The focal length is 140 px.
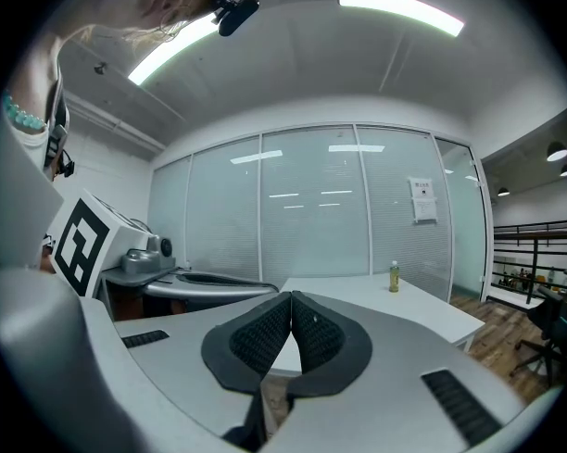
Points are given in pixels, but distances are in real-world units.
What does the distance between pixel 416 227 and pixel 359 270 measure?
0.748 m

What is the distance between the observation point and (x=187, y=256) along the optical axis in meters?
1.603

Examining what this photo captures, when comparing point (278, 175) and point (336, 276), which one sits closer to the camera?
point (336, 276)

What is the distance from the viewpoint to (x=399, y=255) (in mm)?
1112

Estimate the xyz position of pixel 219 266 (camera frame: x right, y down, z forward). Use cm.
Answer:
(-73.3, 45.3, 149.4)

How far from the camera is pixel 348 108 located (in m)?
1.292

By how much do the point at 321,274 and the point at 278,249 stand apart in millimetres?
477

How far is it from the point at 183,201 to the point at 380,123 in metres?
2.635

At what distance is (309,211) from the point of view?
1.328m

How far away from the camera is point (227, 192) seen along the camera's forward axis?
1.523 metres

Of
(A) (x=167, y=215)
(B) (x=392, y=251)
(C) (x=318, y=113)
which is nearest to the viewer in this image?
(B) (x=392, y=251)

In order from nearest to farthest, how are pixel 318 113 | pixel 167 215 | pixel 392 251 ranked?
pixel 392 251
pixel 318 113
pixel 167 215

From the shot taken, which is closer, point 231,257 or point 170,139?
point 231,257

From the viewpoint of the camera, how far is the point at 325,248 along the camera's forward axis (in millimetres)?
1276

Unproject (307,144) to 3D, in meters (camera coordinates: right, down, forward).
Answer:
(0.250, -0.894, 1.375)

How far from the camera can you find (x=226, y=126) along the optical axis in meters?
1.602

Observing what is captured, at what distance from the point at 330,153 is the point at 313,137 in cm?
27.0

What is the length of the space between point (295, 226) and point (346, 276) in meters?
0.685

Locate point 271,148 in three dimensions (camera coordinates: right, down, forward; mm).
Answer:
(-135, -873, 1453)

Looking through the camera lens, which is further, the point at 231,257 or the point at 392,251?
the point at 231,257

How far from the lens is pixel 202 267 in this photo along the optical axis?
1.544 metres

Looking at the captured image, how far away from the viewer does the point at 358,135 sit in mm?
1262

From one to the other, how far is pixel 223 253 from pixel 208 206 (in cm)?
59.2
